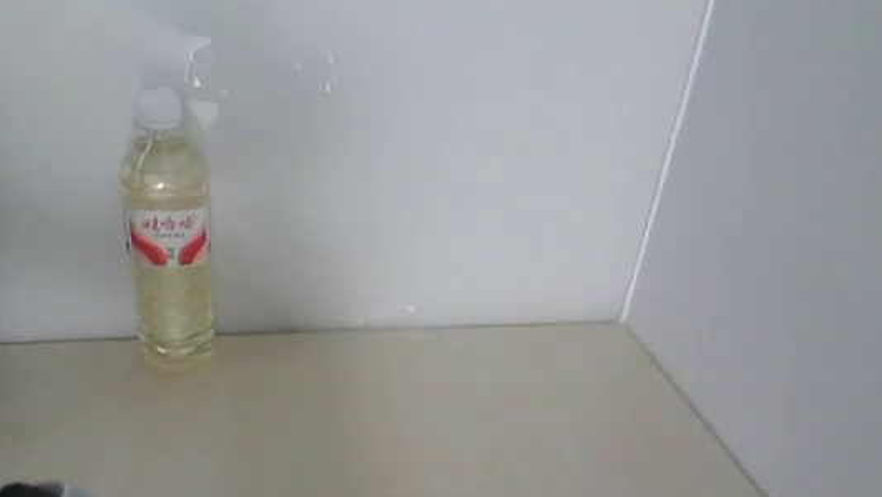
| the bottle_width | 6.0 centimeters |
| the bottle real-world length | 21.7 centimeters |
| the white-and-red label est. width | 5.9 centimeters |
